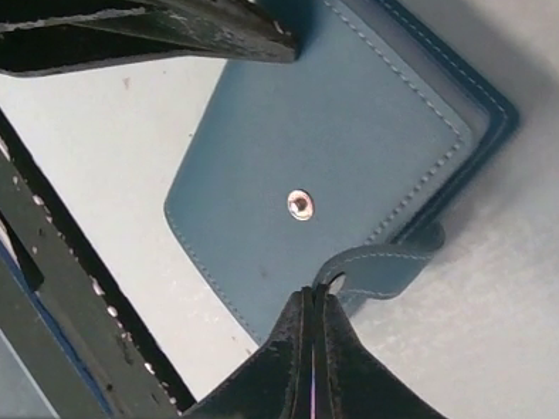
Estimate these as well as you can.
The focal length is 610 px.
- For a two-finger grasp, how wide is the wallet at (336, 149), in centimetres?
- 7.2 centimetres.
- Looking at this photo, what's the depth of the wallet at (336, 149), in centimetres?
- 16.2 centimetres.
